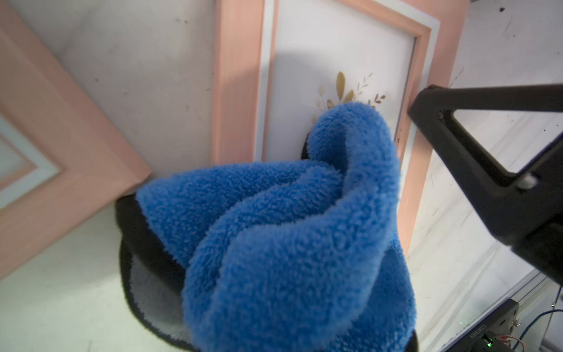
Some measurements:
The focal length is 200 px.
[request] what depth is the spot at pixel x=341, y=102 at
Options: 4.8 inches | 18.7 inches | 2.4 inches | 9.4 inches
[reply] 4.8 inches
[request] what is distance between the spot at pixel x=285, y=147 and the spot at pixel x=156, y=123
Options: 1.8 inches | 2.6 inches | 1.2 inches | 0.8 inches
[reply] 2.6 inches
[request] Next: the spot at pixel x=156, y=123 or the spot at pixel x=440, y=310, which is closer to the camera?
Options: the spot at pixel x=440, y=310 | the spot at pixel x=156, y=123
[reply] the spot at pixel x=156, y=123
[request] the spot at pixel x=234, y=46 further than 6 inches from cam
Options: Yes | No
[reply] No
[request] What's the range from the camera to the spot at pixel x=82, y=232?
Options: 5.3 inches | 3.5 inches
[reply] 3.5 inches
